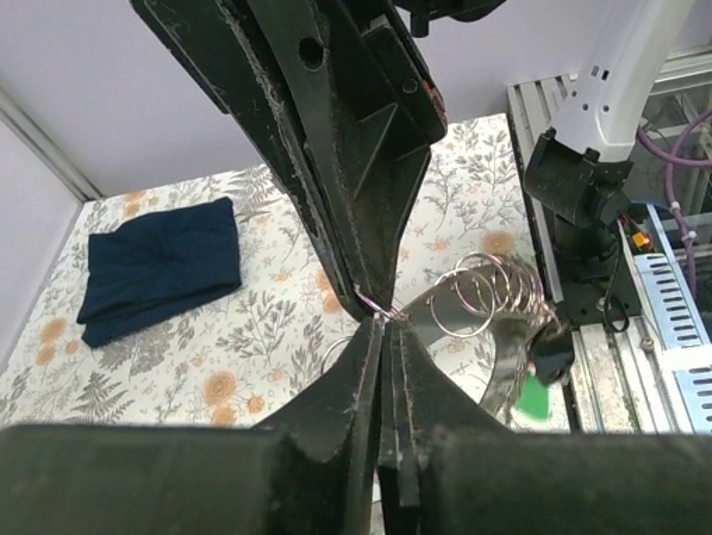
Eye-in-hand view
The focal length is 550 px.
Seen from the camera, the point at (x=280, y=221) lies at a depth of 0.762 m.
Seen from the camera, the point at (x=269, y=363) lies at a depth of 0.622 m.
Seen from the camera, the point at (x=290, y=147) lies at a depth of 0.170 m.
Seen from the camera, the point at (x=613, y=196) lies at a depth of 0.463 m.
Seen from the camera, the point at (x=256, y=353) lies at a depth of 0.636 m.
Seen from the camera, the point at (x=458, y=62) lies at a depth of 0.769 m.
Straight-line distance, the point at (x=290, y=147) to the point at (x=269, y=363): 0.481 m.
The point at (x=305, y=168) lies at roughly 0.168 m from the camera.
